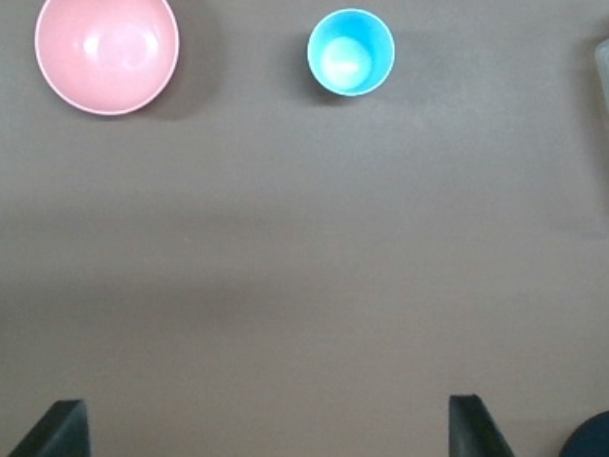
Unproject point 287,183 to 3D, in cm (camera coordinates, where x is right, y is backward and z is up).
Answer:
(-1.7, -62.3, 4.7)

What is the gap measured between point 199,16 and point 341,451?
0.476 metres

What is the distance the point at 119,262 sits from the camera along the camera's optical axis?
2.096 feet

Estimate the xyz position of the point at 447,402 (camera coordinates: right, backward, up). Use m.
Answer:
(0.150, -0.655, -0.183)

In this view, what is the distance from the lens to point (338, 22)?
1.818 feet

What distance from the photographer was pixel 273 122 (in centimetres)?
61.4

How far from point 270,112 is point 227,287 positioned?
186 mm

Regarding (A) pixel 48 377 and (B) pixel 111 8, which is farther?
(A) pixel 48 377

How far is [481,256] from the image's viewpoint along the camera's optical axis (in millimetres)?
631

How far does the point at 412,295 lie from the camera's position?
63.8cm

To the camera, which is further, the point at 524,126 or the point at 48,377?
the point at 48,377

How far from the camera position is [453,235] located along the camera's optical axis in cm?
62.8

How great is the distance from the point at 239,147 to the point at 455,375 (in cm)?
32.8

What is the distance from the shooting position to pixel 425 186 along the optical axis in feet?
2.037

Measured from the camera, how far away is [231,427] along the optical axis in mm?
663

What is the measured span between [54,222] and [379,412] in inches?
15.46

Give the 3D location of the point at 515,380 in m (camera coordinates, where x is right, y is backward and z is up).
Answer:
(0.221, -0.650, -0.159)

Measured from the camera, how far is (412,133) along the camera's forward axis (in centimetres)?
61.3

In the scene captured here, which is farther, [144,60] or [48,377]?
[48,377]

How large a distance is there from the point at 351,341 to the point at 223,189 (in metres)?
0.206

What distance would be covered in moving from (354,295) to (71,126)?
1.107ft
